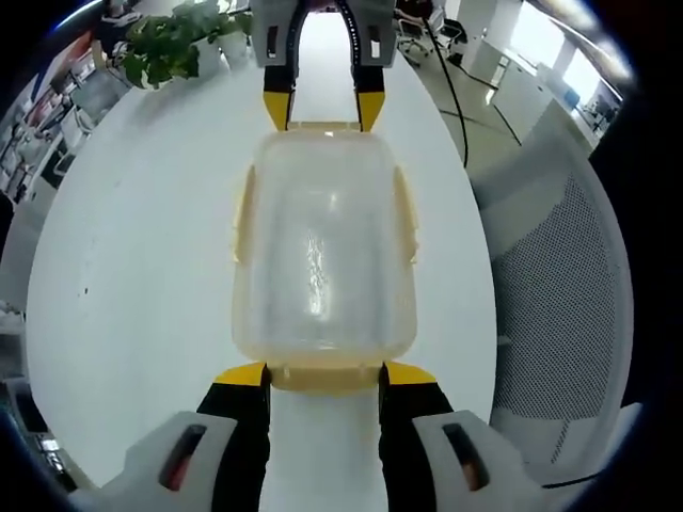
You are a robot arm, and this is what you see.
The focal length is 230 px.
From where this photo was taken, how far away is the spot at pixel (290, 401) in inches? About 6.9 in.
Camera-to-spot at pixel (361, 420) range in inches? About 6.7 in.
Okay, the spot at pixel (515, 182) versus the spot at pixel (216, 165): which one's closer to the camera? The spot at pixel (515, 182).
Is the camera more than 4 in away from the spot at pixel (171, 318)? Yes.
What's the z-distance of the spot at pixel (155, 283) from the camera in inches? About 8.2 in.
Work out how far the spot at pixel (506, 236) is from the camera's viewpoint. (Unit: inches) About 9.5 in.
Measure the straight-line distance from the spot at pixel (515, 182) to the spot at pixel (506, 236). (Unit: inches) About 2.9 in.
